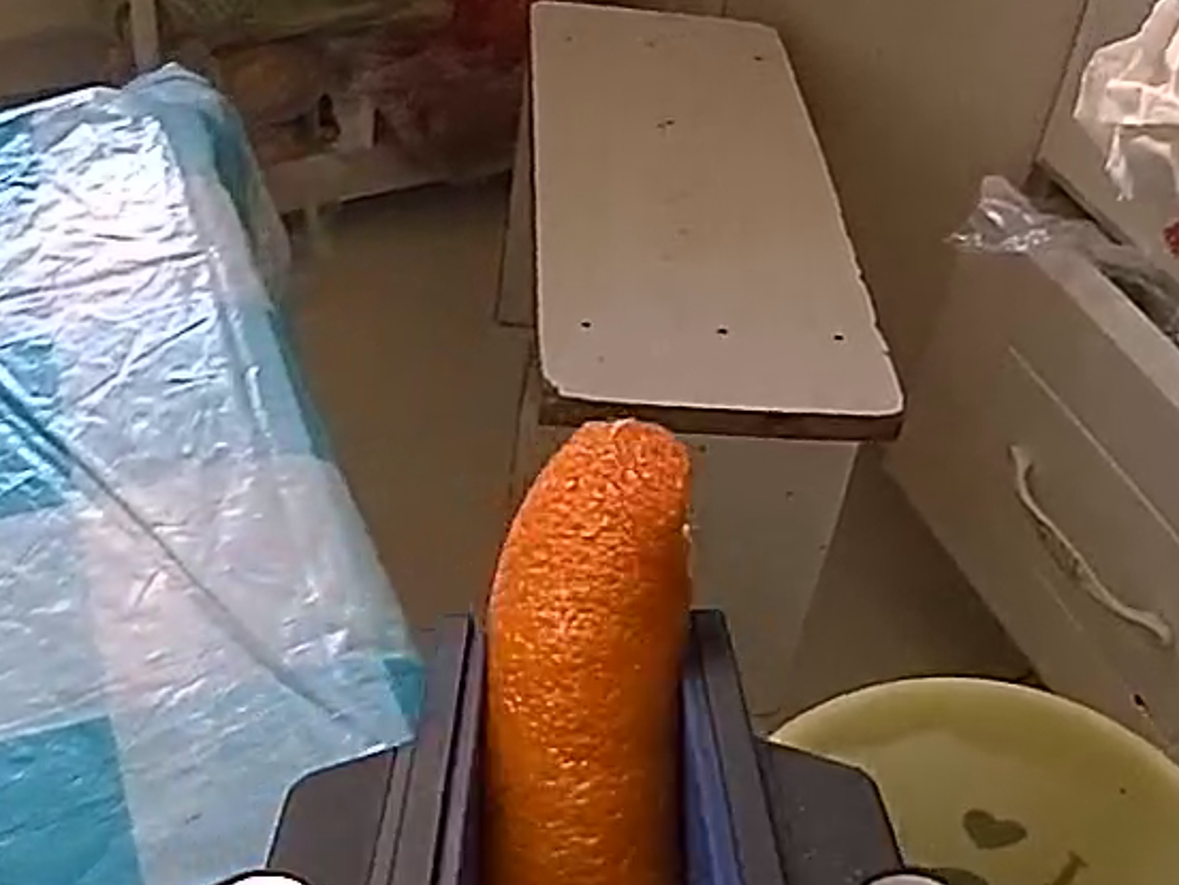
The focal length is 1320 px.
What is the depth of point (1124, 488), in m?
0.600
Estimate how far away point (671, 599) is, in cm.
11.1
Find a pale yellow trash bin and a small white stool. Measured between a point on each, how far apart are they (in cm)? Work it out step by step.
Pale yellow trash bin: at (1004, 783), depth ≈ 49.4 cm
Small white stool: at (673, 204), depth ≈ 68.7 cm
Offset in the image plane ≈ 27.8 cm
Depth offset = 68.7 − 49.4 = 19.3 cm
Straight-line distance = √(offset in the image plane² + depth offset²) = √(27.8² + 19.3²) = 33.8 cm
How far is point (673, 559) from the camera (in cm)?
11.4
